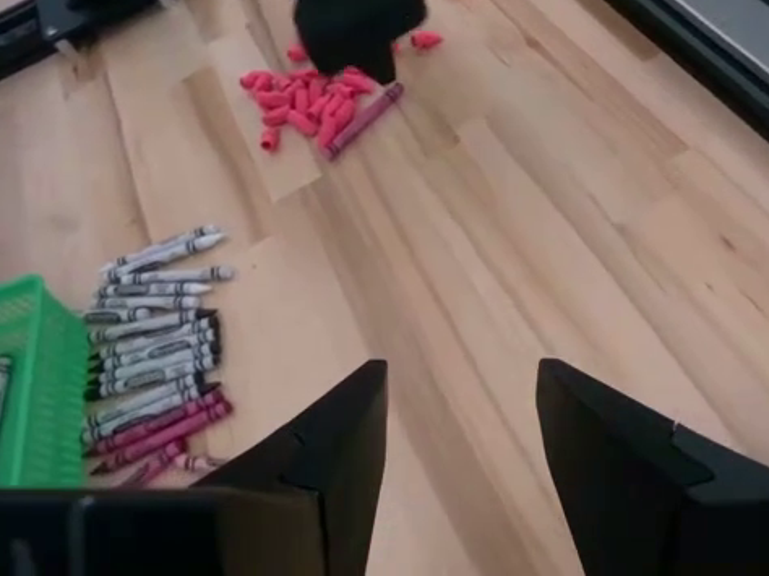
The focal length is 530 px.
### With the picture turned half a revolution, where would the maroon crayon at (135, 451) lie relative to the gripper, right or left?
Right

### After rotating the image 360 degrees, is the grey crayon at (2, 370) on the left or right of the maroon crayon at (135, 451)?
Left

